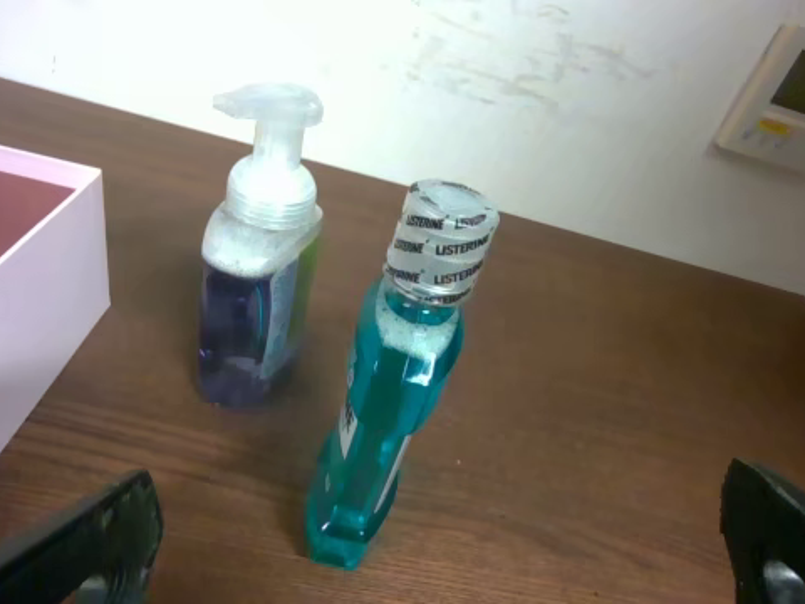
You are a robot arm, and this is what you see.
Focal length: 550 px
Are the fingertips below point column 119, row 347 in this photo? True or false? True
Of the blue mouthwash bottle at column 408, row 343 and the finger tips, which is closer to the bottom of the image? The finger tips
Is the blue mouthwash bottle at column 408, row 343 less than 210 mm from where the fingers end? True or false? True
